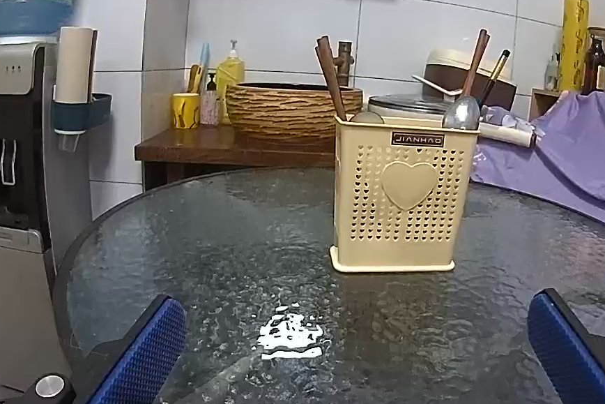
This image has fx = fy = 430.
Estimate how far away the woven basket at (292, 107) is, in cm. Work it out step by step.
Physical size ≈ 13.7 cm
Opposite edges: (280, 139), (281, 84)
Apparent size = √((281 − 280)² + (139 − 84)²) = 55 px
Depth = focal length × physical size / apparent size = 430 × 13.7 / 55 = 107.1 cm
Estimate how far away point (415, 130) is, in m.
0.41
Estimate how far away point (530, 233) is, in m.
0.59
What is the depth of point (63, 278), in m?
0.35
